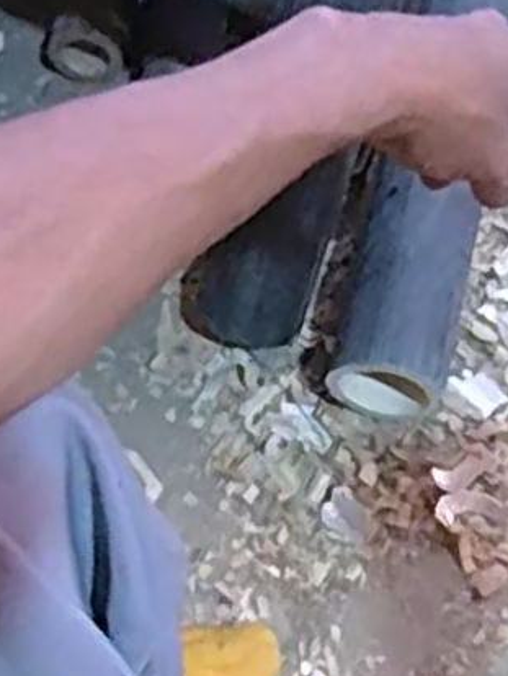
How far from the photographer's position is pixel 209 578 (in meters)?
0.708

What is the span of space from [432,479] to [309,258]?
0.160m

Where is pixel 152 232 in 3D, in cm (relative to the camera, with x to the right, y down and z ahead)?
(-2.6, -2.8, 29.4)

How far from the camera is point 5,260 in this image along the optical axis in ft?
0.866

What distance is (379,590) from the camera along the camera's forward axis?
69.1 centimetres

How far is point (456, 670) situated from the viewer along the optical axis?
66.5 centimetres

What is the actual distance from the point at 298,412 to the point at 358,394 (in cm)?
6.4

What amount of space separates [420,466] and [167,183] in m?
0.458

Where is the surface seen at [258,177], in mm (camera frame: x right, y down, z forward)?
(1, -47, 324)

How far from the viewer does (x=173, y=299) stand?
0.790 m

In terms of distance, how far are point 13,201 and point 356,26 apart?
0.148 metres

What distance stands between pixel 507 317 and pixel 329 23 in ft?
1.404

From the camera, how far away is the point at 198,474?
73.8cm

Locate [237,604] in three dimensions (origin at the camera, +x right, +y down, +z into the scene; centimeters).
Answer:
(-0.9, 16.2, 69.8)

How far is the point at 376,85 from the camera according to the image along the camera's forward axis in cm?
34.6

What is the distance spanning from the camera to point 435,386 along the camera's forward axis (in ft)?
2.229

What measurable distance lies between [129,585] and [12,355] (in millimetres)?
100

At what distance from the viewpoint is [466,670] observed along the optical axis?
2.177ft
